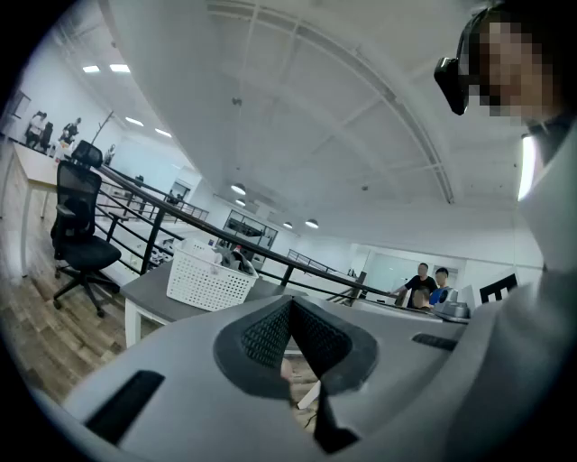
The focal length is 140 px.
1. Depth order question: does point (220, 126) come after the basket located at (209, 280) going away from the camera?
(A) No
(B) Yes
B
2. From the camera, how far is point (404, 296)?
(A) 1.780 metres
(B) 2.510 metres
B
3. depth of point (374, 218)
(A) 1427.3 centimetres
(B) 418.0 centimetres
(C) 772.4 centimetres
B
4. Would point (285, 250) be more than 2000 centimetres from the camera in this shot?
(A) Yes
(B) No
B
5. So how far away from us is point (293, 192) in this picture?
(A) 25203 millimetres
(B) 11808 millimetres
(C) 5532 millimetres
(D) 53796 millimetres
C
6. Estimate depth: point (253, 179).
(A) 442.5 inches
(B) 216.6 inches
B
